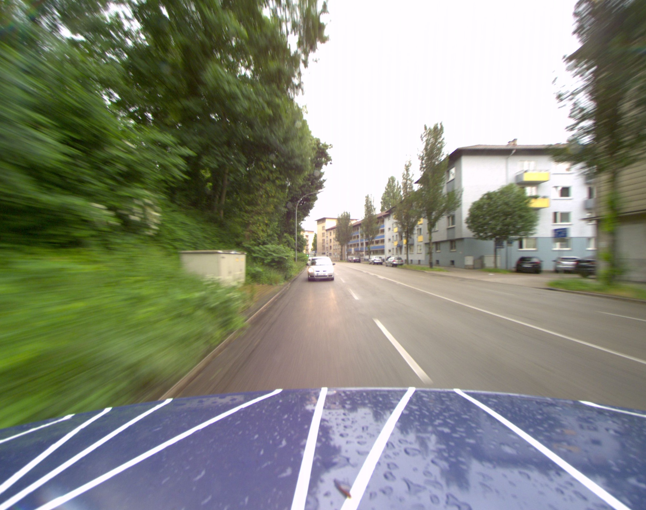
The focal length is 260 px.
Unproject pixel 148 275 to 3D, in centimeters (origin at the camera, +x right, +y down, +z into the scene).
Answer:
(-397, 47, 597)

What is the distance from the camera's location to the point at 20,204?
15.1 ft

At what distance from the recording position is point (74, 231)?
5.82 meters

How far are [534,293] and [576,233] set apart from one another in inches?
1025

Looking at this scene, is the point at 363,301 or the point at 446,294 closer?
the point at 363,301

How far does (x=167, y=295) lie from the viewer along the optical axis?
564cm

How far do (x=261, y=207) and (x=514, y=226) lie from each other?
21793 mm

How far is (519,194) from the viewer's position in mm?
21622

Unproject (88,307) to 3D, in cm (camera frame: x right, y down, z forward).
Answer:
(-364, 82, 407)

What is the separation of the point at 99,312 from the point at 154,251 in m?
4.88

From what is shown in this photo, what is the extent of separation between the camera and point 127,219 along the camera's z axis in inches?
283

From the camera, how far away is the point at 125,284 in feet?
18.5

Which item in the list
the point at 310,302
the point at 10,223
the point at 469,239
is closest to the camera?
the point at 10,223

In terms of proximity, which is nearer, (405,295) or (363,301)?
(363,301)

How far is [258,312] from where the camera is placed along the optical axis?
7399 mm

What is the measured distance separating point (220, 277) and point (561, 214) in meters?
37.0

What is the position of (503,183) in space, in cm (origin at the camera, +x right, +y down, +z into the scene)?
(1893, -742, 2693)

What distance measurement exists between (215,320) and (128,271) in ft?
10.4

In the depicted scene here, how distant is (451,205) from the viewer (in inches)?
960

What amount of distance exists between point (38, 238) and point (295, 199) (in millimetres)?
29013

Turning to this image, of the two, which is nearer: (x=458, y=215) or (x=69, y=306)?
(x=69, y=306)

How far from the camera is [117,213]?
6.76 meters

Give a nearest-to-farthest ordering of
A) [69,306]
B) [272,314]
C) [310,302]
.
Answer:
[69,306], [272,314], [310,302]
